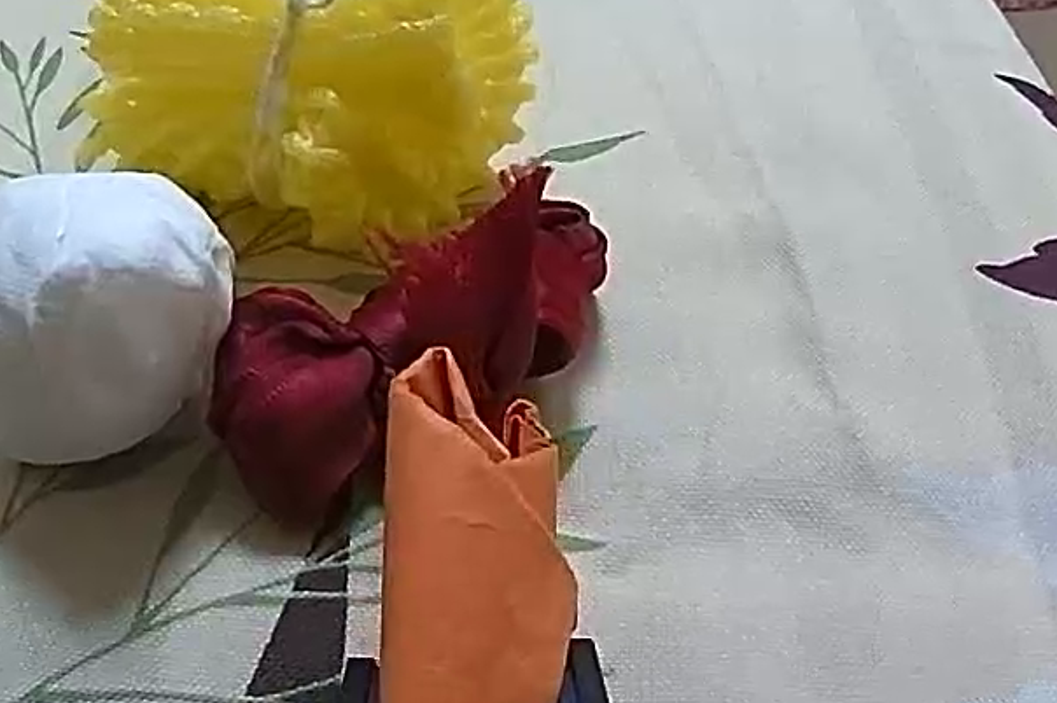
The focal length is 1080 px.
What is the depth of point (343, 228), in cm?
16.7
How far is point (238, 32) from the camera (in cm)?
15.6
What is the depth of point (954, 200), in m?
0.19
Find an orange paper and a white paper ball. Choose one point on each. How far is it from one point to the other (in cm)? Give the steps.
Orange paper: at (475, 572), depth ~ 11.0 cm
White paper ball: at (86, 287), depth ~ 12.4 cm
Difference in the image plane ~ 5.7 cm
Depth difference = 12.4 - 11.0 = 1.4 cm
Distance = sqrt(difference in the image plane**2 + depth difference**2) = sqrt(5.7**2 + 1.4**2) = 5.9 cm
